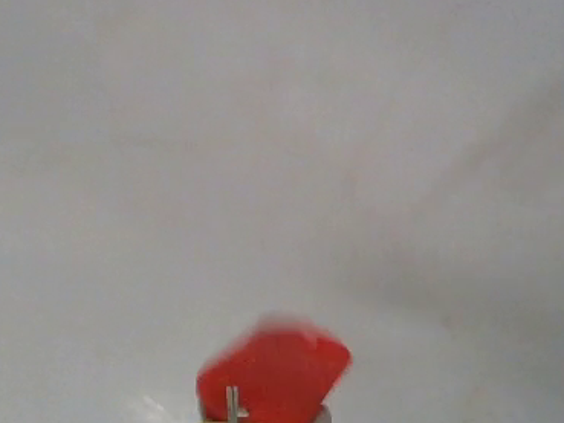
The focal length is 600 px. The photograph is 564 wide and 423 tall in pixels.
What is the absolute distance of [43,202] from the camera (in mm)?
209

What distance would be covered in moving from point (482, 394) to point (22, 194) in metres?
0.166

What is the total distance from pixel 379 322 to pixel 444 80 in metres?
0.065

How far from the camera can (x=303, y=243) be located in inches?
6.70

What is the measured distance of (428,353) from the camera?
0.154 m

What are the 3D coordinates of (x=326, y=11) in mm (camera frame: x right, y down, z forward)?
(12, -58, 178)

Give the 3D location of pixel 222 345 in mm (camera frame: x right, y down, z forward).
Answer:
(-18, 40, 175)

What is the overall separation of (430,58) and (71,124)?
12.3 centimetres

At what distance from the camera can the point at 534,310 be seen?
0.146 m

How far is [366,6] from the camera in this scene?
17.3 centimetres

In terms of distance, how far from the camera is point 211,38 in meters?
0.191

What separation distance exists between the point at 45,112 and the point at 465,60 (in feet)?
0.473

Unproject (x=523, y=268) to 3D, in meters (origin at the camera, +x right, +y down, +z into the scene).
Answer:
(0.057, 0.014, 0.148)

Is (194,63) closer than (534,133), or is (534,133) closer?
(534,133)

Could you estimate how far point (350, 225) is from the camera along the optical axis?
0.166 m

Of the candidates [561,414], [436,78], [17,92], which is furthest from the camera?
[17,92]

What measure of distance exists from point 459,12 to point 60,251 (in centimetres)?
14.5

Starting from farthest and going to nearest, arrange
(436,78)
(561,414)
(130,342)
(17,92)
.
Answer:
(17,92), (130,342), (436,78), (561,414)

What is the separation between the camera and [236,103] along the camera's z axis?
185 mm

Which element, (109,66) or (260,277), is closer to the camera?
(260,277)

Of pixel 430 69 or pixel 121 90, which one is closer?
pixel 430 69

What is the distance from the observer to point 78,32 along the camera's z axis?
21.3 cm

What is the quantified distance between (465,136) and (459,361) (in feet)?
0.185
